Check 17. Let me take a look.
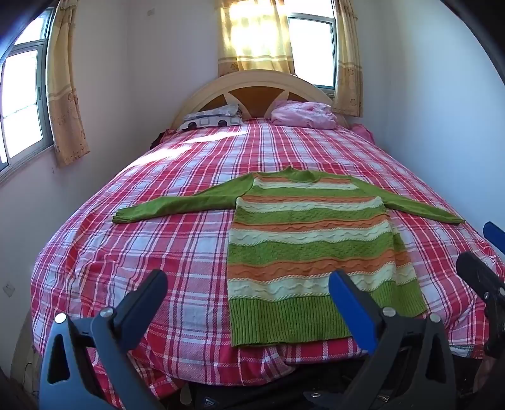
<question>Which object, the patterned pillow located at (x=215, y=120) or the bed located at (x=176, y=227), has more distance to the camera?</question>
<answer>the patterned pillow</answer>
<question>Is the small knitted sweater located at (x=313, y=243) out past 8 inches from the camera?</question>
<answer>yes</answer>
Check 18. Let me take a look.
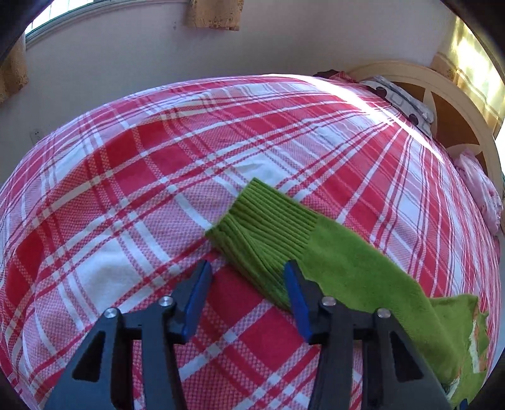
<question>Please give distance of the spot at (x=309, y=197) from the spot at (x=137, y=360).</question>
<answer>7.1 inches</answer>
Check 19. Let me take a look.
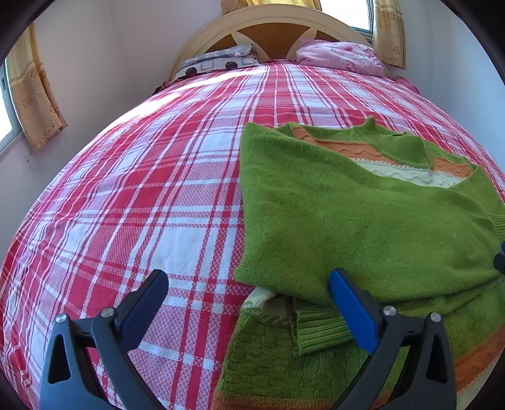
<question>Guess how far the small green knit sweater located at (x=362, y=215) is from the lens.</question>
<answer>4.6 inches</answer>
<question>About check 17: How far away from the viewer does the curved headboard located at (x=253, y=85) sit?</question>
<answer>62.6 inches</answer>
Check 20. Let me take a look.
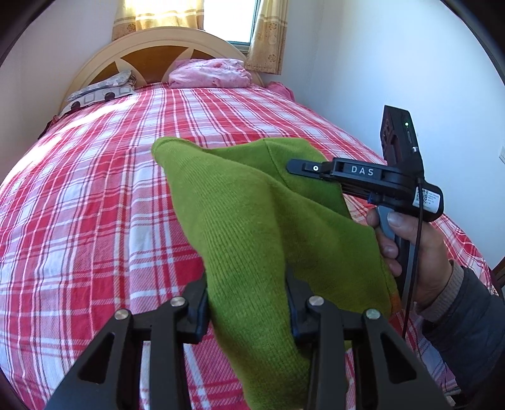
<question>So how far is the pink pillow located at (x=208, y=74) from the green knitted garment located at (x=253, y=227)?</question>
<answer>51.2 inches</answer>
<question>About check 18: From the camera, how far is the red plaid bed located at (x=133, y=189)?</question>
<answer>5.3 inches</answer>
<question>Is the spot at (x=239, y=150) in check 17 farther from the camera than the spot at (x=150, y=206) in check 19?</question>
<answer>yes</answer>
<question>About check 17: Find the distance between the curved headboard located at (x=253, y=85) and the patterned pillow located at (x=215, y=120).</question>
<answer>22.0 inches</answer>
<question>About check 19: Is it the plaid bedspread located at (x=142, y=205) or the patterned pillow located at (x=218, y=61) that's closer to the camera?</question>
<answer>the plaid bedspread</answer>
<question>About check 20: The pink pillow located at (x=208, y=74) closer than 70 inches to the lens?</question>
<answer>yes</answer>
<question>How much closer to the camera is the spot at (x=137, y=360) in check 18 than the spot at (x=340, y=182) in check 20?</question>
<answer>3.6 inches</answer>
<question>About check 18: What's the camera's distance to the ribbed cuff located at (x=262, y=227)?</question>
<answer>5.2 inches</answer>
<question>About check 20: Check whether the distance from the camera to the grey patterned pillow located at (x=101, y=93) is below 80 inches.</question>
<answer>yes</answer>
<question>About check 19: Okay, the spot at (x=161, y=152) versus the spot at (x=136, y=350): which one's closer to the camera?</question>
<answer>the spot at (x=136, y=350)</answer>
